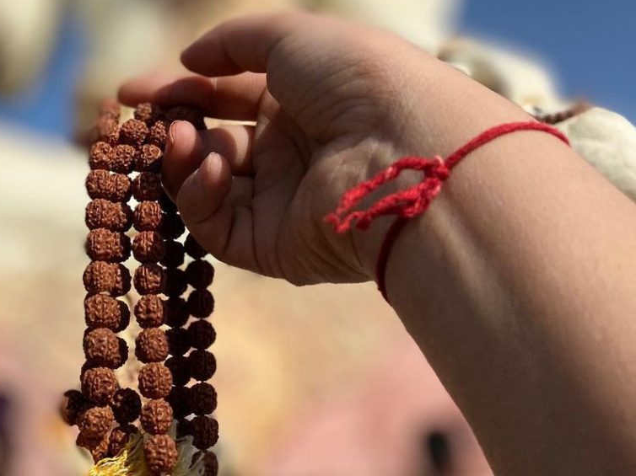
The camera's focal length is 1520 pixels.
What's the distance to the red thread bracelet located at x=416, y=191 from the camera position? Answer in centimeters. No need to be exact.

Around 39 cm.

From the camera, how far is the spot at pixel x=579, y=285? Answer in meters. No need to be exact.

Depth: 0.36 m.

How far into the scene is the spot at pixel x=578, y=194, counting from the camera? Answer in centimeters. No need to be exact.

37 cm.

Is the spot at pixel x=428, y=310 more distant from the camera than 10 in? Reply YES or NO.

YES

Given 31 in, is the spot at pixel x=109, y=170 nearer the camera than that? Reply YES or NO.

YES

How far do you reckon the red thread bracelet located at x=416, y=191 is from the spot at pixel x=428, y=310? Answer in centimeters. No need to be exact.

Estimated: 3 cm.

